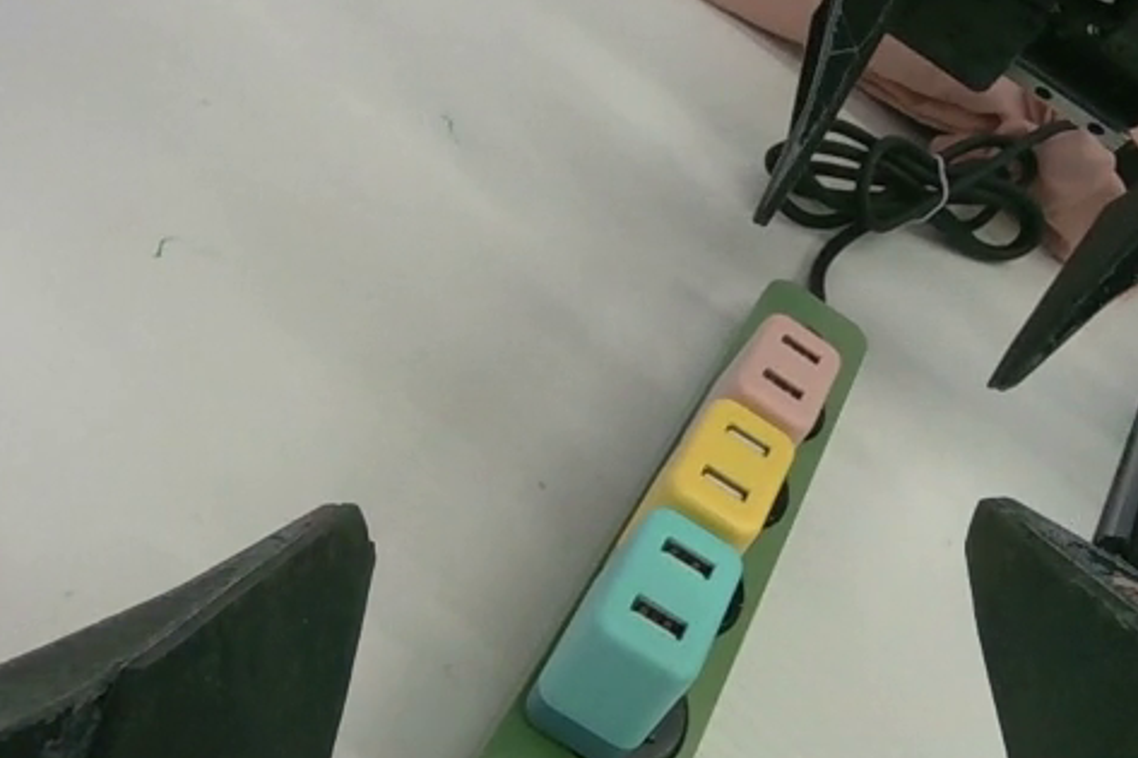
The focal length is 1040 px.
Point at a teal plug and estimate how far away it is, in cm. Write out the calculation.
Pixel: (619, 672)
Endpoints: (573, 749), (706, 529)
Size in the image = √((706 - 573)² + (749 - 529)²) = 257 px
Physical size ≈ 5.7 cm
Depth = focal length · physical size / size in the image = 1040 · 5.7 / 257 = 23.1 cm
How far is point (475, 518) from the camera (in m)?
0.30
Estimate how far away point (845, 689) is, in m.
0.33
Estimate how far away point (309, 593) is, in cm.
12.4
